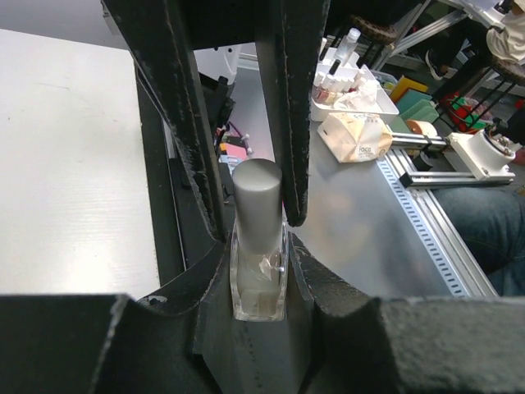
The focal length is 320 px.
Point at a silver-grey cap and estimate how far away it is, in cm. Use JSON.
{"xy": [257, 176], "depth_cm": 9.4}
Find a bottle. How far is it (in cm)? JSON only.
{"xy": [347, 47], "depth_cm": 82.4}
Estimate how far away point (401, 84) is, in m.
2.36
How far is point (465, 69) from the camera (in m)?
2.53
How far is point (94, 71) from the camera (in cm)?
57.5
